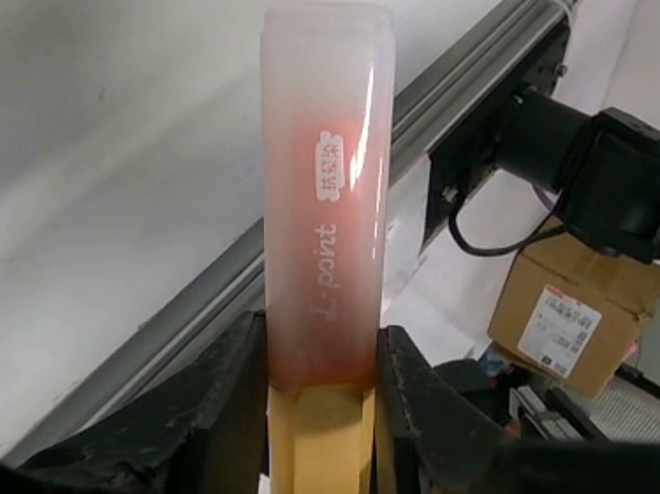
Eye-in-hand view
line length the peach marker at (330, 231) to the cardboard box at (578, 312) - 76 cm
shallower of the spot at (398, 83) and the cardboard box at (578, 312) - The spot at (398, 83)
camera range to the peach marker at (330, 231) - 13 cm
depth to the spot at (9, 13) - 18 cm
